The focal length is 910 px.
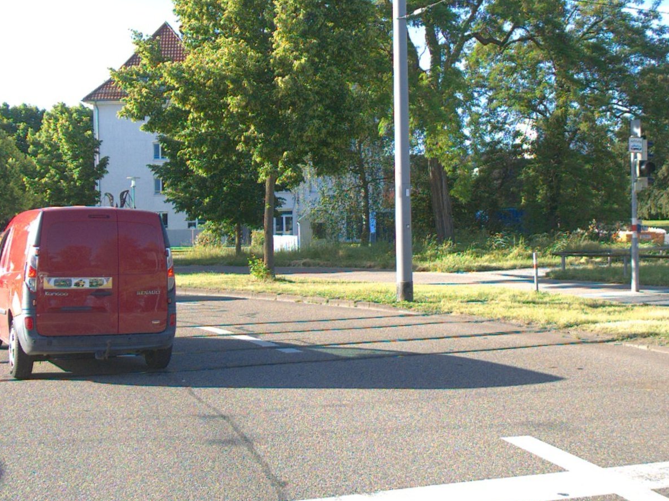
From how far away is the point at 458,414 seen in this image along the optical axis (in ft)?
24.9

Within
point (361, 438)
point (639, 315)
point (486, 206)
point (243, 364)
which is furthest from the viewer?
point (486, 206)

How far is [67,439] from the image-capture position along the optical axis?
670 centimetres

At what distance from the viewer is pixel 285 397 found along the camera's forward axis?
8.40 m

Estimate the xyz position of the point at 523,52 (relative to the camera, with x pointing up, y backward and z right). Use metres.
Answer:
(7.89, -37.85, 7.87)

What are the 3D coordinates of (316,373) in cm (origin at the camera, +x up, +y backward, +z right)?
(-127, -983, -19)

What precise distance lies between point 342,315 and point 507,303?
3.63 metres

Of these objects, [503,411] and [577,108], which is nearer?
[503,411]

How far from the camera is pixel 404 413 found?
7.60 meters

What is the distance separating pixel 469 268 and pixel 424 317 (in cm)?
1362

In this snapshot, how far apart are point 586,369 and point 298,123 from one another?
14.1m

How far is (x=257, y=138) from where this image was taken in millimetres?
23414

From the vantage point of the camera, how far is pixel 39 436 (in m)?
6.85

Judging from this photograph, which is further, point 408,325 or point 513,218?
point 513,218

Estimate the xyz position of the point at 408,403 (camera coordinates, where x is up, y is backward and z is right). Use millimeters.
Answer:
(-1294, -8065, 651)

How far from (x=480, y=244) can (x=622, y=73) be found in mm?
9703

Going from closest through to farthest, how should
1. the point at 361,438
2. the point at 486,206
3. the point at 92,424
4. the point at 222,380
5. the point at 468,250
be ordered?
1. the point at 361,438
2. the point at 92,424
3. the point at 222,380
4. the point at 468,250
5. the point at 486,206

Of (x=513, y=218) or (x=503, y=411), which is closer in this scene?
(x=503, y=411)

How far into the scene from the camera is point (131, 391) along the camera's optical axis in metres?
8.77

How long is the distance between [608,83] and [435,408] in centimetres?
3438

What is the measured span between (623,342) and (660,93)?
93.7 feet

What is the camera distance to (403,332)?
541 inches

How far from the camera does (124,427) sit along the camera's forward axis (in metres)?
7.10
